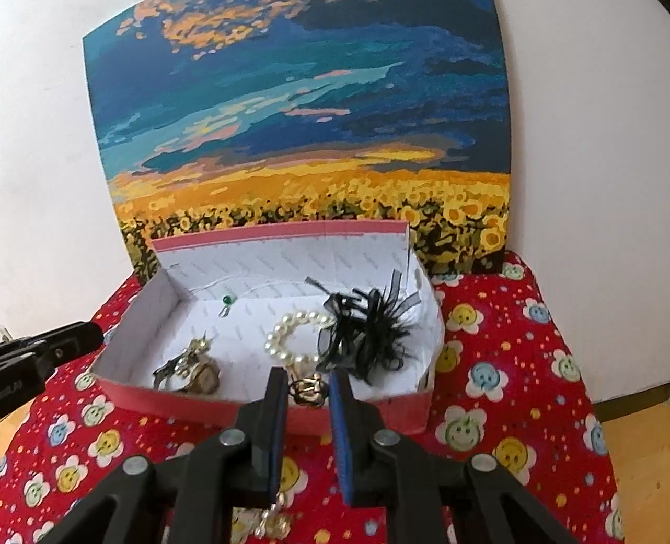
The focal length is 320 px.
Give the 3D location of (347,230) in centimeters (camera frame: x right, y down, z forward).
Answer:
(1.2, -3.8, 29.4)

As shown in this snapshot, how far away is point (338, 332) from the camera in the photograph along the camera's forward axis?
0.790ft

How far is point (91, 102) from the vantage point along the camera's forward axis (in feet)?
0.962

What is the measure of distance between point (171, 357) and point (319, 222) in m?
0.200

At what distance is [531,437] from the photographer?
182mm

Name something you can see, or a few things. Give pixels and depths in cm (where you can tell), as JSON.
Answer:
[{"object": "gold watch", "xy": [201, 376], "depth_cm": 23.5}, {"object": "gold trinket", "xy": [274, 519], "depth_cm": 15.6}, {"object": "bracelet chain", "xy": [308, 390]}]

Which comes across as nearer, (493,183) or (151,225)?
(493,183)

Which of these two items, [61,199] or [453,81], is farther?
[61,199]

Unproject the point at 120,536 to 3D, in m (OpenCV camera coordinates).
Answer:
(-0.037, 0.047, 0.032)

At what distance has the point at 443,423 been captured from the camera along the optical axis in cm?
20.7

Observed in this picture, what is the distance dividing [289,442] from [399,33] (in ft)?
1.238

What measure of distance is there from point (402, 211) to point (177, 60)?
308 mm

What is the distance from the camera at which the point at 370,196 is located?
13.14 inches

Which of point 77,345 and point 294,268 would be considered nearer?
point 77,345

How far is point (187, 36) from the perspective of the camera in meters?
0.259

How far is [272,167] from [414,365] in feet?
0.800

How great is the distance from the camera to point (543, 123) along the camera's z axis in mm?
302

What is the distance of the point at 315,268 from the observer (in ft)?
1.071
